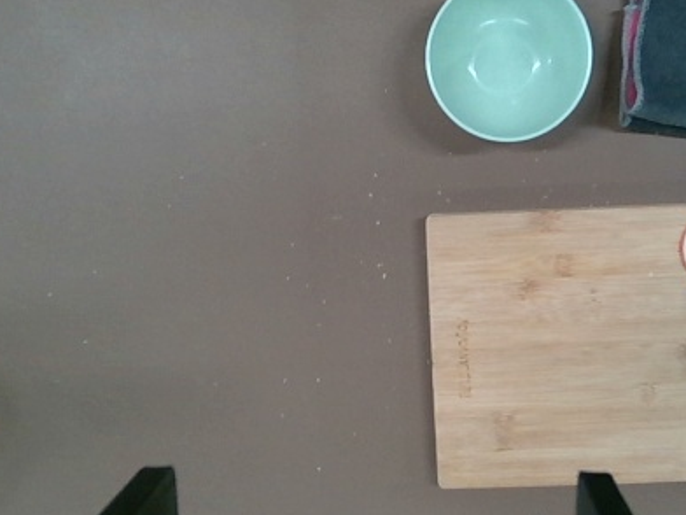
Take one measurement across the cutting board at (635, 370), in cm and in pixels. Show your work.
Real size ≈ 24.0 cm
Opposite edges: (629, 206), (640, 483)
Size in the image = √((640 - 629)² + (483 - 206)²) = 277 px
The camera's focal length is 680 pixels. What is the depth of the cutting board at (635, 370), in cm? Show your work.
Distance = focal length × real size / size in the image = 680 × 24.0 / 277 = 58.9 cm
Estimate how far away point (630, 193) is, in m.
0.55
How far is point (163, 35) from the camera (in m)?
0.54
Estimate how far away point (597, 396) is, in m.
0.57
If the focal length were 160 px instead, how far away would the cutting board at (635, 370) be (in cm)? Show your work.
Distance = focal length × real size / size in the image = 160 × 24.0 / 277 = 13.9 cm
